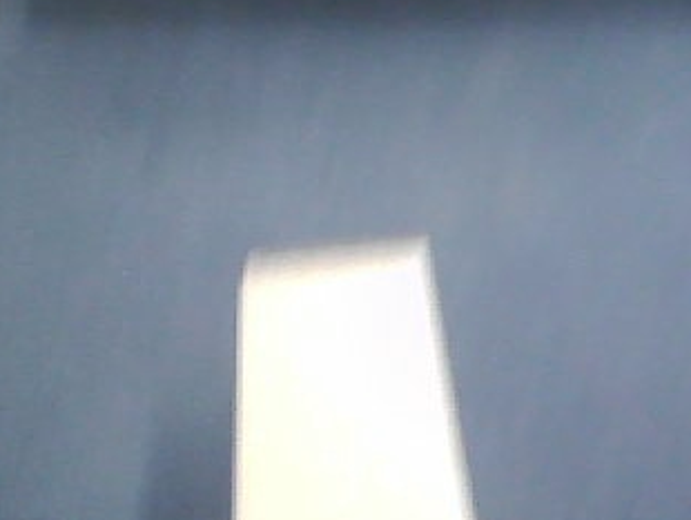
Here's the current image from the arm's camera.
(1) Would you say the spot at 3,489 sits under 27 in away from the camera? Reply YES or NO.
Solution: YES
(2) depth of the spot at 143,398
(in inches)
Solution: 19.9 in
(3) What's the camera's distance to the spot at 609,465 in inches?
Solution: 18.5 in
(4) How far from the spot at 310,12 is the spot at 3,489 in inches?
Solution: 17.7 in
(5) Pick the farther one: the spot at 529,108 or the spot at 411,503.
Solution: the spot at 529,108
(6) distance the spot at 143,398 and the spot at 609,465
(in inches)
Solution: 8.3 in
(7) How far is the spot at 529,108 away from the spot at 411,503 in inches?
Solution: 18.9 in
